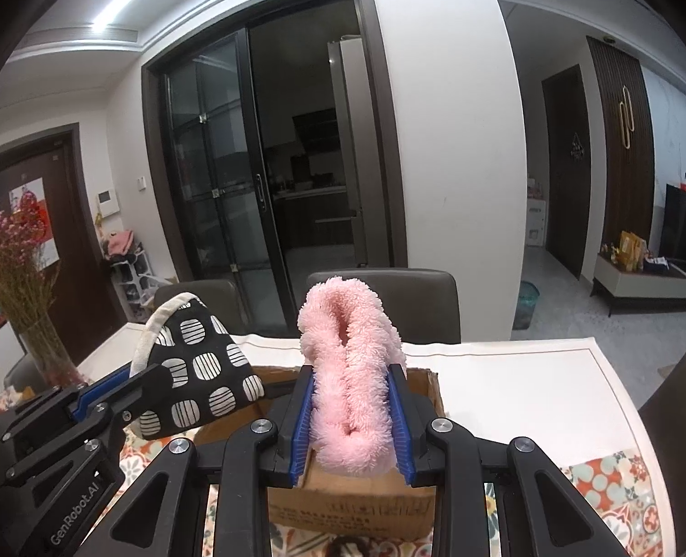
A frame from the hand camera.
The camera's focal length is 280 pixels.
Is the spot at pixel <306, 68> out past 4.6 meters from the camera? no
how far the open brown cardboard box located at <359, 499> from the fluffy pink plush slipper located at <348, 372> about 0.13 meters
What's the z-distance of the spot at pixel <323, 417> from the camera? about 0.09 meters
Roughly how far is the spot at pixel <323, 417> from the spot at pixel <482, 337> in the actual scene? about 1.57 meters
